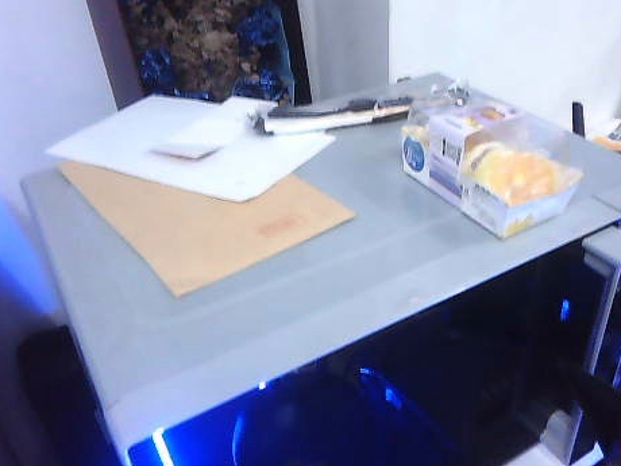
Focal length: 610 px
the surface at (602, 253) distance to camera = 41 centimetres
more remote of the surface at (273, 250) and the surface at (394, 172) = the surface at (394, 172)
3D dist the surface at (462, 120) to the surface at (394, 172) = 9 centimetres
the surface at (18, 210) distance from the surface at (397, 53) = 54 centimetres
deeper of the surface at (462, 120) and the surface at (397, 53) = the surface at (397, 53)
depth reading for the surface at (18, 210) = 86 centimetres
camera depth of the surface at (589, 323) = 44 centimetres
